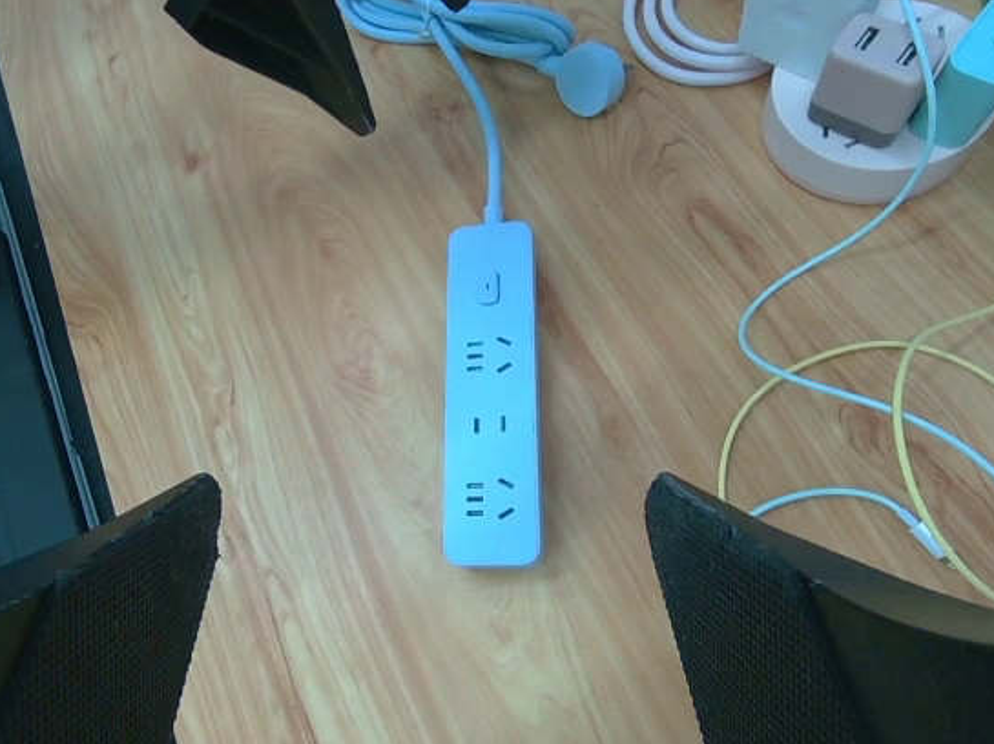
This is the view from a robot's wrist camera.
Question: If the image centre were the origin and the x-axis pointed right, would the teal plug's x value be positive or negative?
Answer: Positive

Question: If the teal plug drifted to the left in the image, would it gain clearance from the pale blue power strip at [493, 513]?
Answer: No

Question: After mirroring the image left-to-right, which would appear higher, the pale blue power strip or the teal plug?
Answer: The teal plug

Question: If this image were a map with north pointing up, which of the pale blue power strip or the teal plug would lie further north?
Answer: The teal plug

